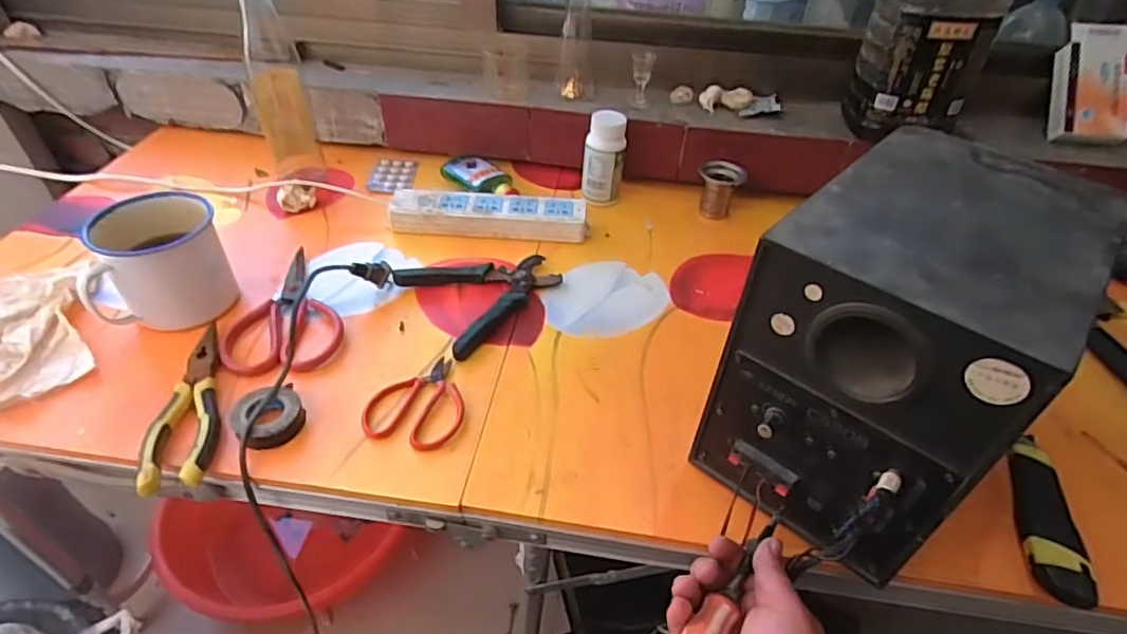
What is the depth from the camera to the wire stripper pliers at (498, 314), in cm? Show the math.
Edges: (453, 360), (560, 274)
Actual size across the view ≈ 14.5 cm
Size in pixels = sqrt((560 - 453)^2 + (360 - 274)^2) = 137 px
Focal length ≈ 620 px
Distance = focal length * actual size / size in pixels = 620 * 14.5 / 137 = 65.6 cm
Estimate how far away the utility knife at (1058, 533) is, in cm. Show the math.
Edges: (1023, 436), (1090, 610)
Actual size across the view ≈ 14.7 cm
Size in pixels = sqrt((1090 - 1023)^2 + (610 - 436)^2) = 186 px
Distance = focal length * actual size / size in pixels = 620 * 14.7 / 186 = 49.0 cm
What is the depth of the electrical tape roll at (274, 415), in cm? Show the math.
Edges: (229, 417), (306, 417)
Actual size across the view ≈ 6.5 cm
Size in pixels = 306 - 229 = 77 px
Distance = focal length * actual size / size in pixels = 620 * 6.5 / 77 = 52.3 cm
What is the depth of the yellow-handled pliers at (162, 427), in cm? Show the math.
Edges: (219, 347), (138, 492)
Actual size across the view ≈ 14.3 cm
Size in pixels = sqrt((219 - 138)^2 + (492 - 347)^2) = 166 px
Distance = focal length * actual size / size in pixels = 620 * 14.3 / 166 = 53.4 cm
